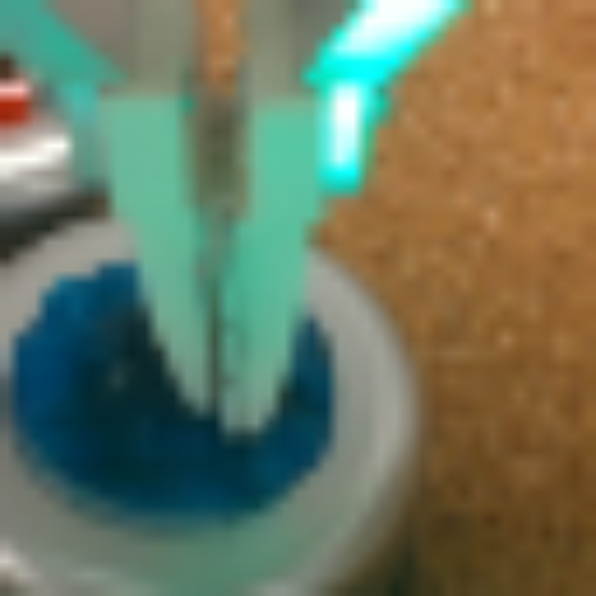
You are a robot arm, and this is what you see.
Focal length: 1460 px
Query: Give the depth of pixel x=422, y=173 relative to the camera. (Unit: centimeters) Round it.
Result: 26 cm
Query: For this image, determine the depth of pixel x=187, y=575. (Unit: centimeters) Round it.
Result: 18 cm
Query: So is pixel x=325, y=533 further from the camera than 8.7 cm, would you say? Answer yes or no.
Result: yes
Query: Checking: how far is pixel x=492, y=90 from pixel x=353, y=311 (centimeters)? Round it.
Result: 9 cm
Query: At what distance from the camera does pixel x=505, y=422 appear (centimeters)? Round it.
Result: 23 cm
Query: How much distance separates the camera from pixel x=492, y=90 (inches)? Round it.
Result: 11 in
